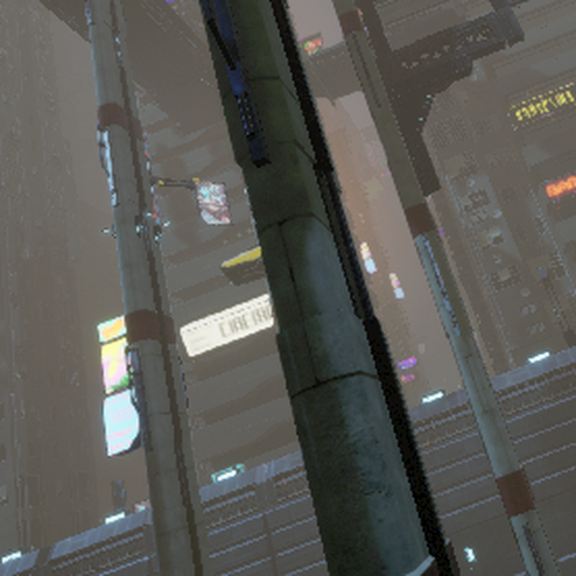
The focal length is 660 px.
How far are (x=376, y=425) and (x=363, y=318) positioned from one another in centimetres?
173

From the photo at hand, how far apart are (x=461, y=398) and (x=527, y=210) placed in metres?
18.3

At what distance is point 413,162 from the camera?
24422 millimetres

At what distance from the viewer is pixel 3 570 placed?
41555 millimetres

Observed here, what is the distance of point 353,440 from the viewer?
6.62m

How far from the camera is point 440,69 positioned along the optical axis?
2478cm

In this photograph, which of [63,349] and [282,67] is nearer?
[282,67]

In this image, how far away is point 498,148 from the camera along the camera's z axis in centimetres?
4783

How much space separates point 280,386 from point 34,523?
22249 millimetres

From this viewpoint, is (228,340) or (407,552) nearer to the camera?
(407,552)

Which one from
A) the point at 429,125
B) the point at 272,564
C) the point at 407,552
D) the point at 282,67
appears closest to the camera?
the point at 407,552

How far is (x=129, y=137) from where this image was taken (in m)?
29.0

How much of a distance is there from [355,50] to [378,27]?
226 centimetres

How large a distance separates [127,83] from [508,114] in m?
27.1

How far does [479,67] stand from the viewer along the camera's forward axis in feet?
163

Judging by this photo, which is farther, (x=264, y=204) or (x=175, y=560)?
(x=175, y=560)

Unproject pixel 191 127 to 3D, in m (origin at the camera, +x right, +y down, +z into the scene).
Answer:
(-7.56, -13.08, 54.42)

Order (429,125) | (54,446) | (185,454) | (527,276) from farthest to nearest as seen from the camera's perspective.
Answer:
(54,446)
(429,125)
(527,276)
(185,454)

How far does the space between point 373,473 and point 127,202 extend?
22534 millimetres

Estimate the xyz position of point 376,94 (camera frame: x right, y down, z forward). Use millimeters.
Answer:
(3280, -7333, 24280)

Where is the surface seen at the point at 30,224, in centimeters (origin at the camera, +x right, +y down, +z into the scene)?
(-2430, -697, 7118)

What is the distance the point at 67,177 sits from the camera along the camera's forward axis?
79.4 meters

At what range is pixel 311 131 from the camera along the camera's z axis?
852 centimetres
